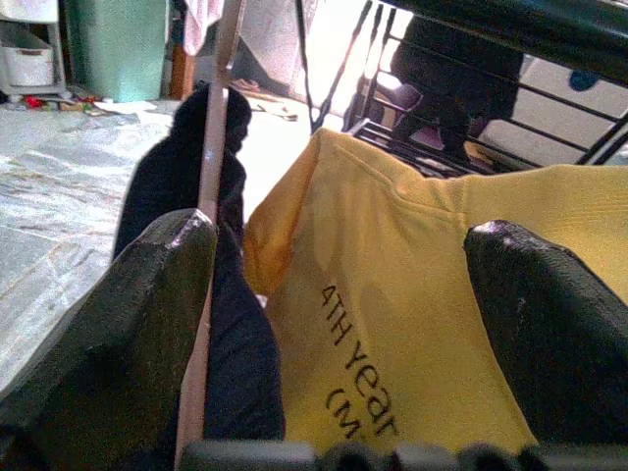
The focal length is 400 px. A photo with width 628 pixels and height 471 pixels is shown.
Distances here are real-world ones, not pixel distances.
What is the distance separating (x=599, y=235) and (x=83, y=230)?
1297mm

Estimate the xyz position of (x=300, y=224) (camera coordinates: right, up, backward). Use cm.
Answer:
(-1.1, 0.7, -31.7)

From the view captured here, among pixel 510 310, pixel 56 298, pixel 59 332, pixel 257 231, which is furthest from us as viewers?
pixel 56 298

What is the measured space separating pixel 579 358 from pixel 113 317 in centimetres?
7.2

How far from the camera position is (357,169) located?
0.869 ft

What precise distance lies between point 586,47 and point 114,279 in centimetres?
14.8

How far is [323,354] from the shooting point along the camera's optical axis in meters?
0.262

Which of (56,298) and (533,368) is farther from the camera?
(56,298)

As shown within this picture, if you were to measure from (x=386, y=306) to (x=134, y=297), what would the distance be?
0.176 meters

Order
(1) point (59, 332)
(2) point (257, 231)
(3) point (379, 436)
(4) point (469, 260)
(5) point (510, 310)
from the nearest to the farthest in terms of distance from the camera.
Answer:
(1) point (59, 332) → (5) point (510, 310) → (4) point (469, 260) → (3) point (379, 436) → (2) point (257, 231)

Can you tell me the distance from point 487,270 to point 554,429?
3.5 cm

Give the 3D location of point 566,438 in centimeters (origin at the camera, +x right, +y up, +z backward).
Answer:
(4.1, -3.4, -6.6)

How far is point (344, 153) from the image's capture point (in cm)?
28.0

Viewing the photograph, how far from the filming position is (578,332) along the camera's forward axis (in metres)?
0.063

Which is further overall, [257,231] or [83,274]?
[83,274]

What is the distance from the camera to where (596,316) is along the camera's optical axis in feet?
0.203

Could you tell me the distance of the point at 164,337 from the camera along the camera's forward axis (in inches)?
2.73

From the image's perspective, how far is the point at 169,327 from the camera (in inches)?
2.80

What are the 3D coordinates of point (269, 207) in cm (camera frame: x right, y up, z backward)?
(-3.7, 2.1, -32.8)

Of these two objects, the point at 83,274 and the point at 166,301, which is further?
the point at 83,274

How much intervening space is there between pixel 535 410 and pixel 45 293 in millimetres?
1129

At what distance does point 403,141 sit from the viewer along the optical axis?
1.030 meters

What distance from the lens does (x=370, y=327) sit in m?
0.231
